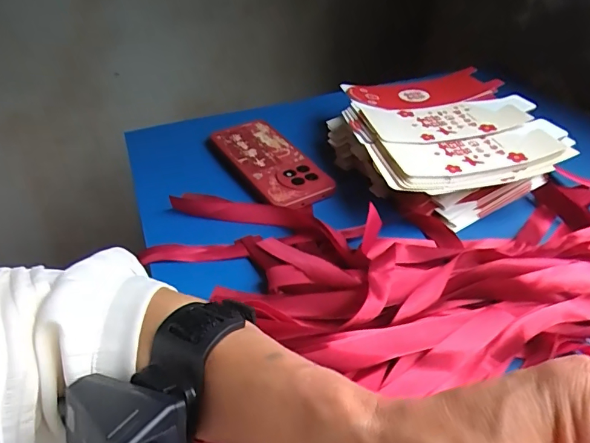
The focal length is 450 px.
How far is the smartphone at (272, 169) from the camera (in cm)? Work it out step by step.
Opposite edges: (226, 128), (313, 204)
Real span parallel to the image plane ≈ 12.6 cm
Span in pixels = √((313 − 226)² + (204 − 128)²) = 116 px
Depth = focal length × real span ÷ span in pixels = 450 × 12.6 ÷ 116 = 48.9 cm
